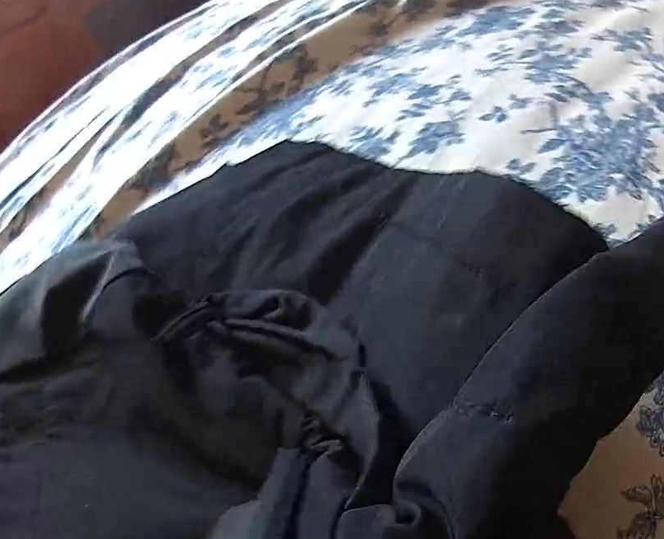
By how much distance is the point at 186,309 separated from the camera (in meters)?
0.205

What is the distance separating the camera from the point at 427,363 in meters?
0.149

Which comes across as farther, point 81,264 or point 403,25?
point 403,25

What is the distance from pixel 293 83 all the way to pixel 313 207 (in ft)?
0.666

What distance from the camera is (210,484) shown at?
0.158 metres

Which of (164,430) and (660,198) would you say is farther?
(660,198)

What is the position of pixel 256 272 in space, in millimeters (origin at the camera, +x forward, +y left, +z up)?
(210, 32, -1)

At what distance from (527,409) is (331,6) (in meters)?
0.509

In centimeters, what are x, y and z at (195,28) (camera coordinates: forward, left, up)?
(64.3, 19.9, 34.2)

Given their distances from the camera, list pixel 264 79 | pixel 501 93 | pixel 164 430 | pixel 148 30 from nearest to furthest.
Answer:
pixel 164 430, pixel 501 93, pixel 264 79, pixel 148 30

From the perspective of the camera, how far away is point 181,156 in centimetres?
35.4

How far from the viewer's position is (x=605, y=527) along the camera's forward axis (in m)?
0.121

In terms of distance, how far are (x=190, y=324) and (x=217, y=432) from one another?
0.155 ft

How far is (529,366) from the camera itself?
0.093 m

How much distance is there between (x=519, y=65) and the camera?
1.015ft

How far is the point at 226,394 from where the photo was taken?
175 millimetres

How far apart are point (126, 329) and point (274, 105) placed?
230 millimetres

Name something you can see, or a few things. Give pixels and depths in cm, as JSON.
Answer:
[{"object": "black garment", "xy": [120, 414], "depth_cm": 18.3}]
